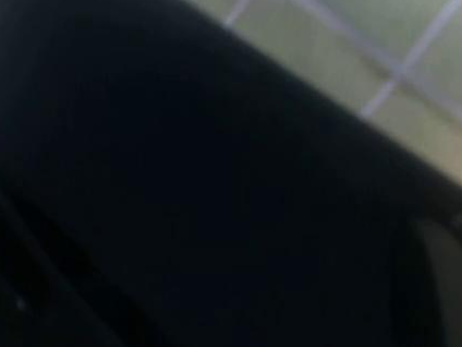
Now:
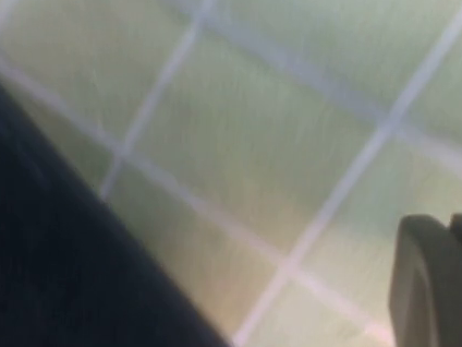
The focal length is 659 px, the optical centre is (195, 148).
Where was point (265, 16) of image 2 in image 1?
[460, 85]
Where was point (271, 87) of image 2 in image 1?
[458, 150]
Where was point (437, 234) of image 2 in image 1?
on the gripper
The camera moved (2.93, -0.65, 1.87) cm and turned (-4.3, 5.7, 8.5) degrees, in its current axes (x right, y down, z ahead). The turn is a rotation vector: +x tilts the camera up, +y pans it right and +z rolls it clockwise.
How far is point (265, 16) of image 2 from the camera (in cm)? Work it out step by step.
Match in image 1: (460, 85)
Lens distortion: small
Corrected for the turn = (460, 85) rotated by (4.3, -5.7, -8.5) degrees = (374, 5)
Disparity in x = 374 - 265 = 109 px
Pixels from centre = 374 - 195 = 179 px
Depth = (focal length * move right - pixels from centre * move ahead) / disparity = (659 * 2.93 - 179 * 1.87) / 109 = (1930.87 - 334.73) / 109 = 1596.14 / 109 = 14.6 cm
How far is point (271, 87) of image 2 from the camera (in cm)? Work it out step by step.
Match in image 1: (458, 150)
Lens distortion: small
Corrected for the turn = (458, 150) rotated by (4.3, -5.7, -8.5) degrees = (380, 68)
Disparity in x = 380 - 271 = 109 px
Pixels from centre = 380 - 195 = 185 px
Depth = (focal length * move right - pixels from centre * move ahead) / disparity = (659 * 2.93 - 185 * 1.87) / 109 = (1930.87 - 345.95) / 109 = 1584.92 / 109 = 14.5 cm
